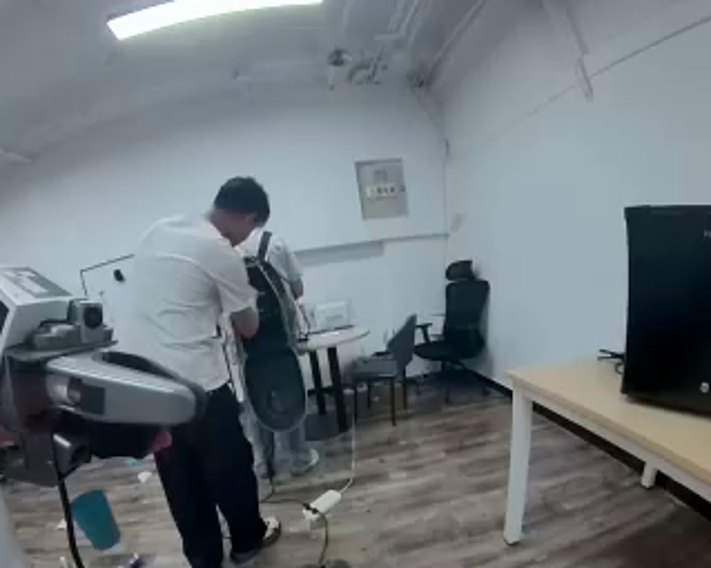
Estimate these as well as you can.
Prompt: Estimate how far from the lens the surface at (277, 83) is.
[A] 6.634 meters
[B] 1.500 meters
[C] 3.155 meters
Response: C

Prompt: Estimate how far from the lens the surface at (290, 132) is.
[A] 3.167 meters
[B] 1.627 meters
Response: A

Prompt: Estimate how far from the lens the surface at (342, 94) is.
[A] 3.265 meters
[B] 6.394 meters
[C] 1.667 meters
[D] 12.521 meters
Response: A

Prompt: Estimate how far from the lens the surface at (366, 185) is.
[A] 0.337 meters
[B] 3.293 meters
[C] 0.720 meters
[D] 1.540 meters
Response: B

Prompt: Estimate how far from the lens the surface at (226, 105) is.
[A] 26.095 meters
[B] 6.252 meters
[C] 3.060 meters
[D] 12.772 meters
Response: C

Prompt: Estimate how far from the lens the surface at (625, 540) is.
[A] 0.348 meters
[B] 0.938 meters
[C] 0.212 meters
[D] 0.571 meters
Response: B

